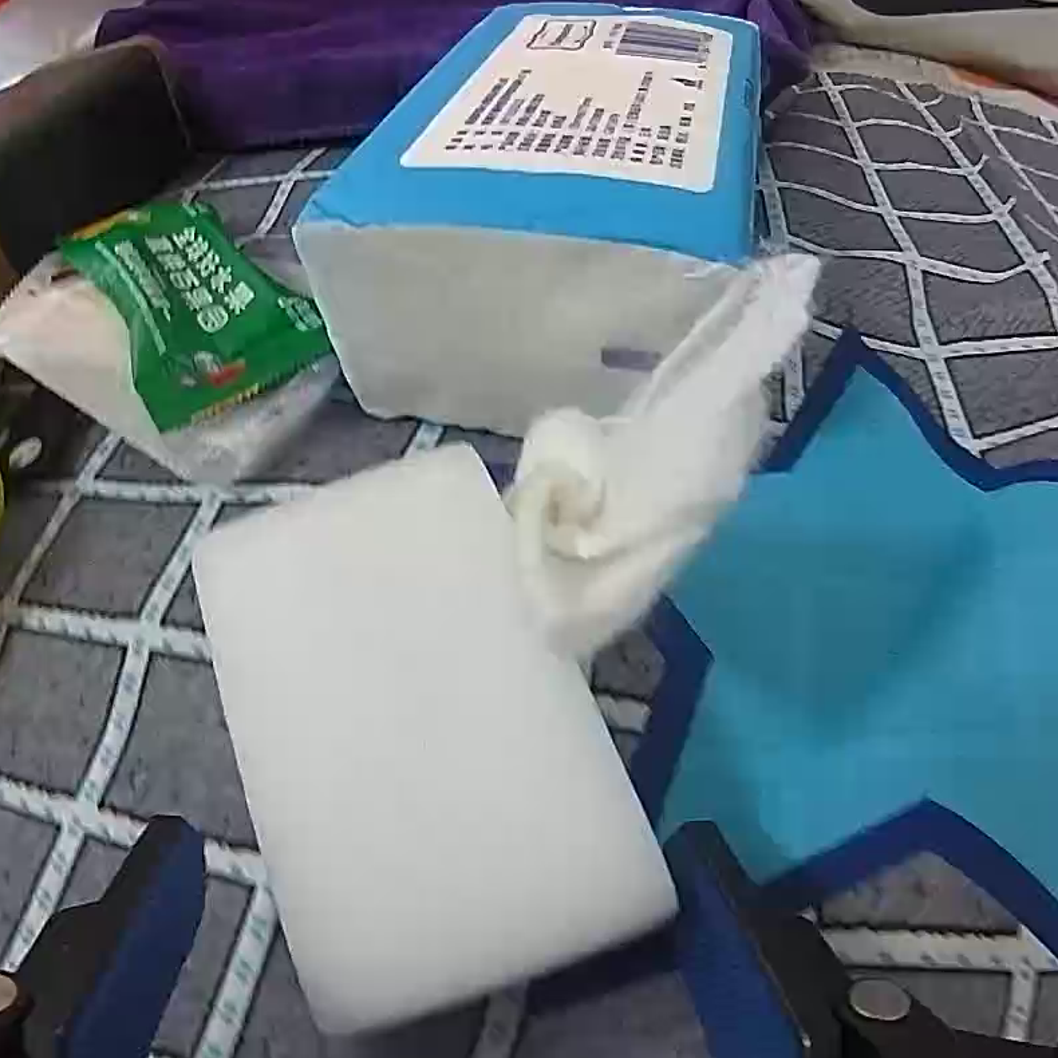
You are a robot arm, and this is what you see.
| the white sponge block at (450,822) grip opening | 1.9 inches |
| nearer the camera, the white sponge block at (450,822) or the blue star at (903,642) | The white sponge block |
